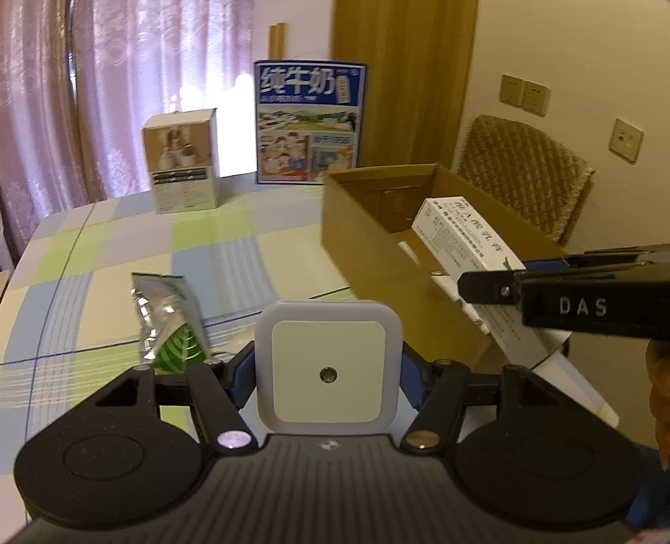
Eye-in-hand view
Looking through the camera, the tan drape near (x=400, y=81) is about 76.0 cm away.
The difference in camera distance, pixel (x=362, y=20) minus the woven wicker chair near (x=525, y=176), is -11.9 cm.
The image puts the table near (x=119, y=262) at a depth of 44.1 cm.
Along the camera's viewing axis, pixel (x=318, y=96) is 57.0 cm out.
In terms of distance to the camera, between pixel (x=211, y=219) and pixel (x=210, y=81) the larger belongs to pixel (x=210, y=81).
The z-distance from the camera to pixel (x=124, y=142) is 112.5 cm.
